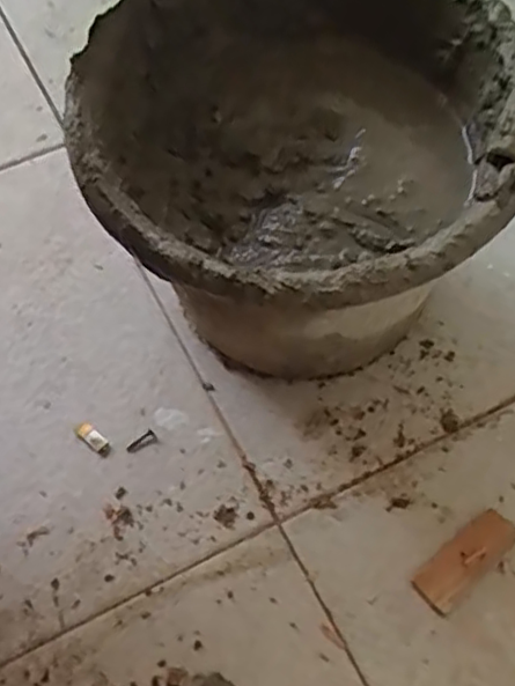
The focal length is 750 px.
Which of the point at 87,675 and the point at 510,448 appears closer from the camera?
the point at 87,675

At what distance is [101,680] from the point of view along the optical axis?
0.465 meters

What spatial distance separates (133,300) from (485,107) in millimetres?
300

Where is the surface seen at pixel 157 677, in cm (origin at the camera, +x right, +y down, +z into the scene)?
(-6.3, 21.1, 46.5)

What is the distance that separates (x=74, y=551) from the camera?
1.665 ft

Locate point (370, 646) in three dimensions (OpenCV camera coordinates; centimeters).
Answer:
(7.3, 19.4, 47.0)

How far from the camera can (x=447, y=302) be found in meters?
0.594

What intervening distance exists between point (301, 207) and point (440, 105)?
0.131 m

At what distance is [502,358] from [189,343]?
0.243 metres

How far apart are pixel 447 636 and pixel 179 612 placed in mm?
174

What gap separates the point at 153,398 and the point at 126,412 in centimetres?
2.2

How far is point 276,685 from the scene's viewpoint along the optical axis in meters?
0.461

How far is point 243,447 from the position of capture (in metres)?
0.540

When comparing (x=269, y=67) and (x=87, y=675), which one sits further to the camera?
(x=269, y=67)

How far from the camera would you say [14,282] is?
0.612m

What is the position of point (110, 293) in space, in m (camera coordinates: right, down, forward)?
(-0.119, -0.040, 0.610)

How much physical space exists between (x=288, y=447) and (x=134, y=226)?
0.217 meters

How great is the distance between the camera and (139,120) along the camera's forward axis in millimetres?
511

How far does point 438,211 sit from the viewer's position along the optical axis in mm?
489

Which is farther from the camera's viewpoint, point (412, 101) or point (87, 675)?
point (412, 101)

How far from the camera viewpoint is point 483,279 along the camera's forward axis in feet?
1.984
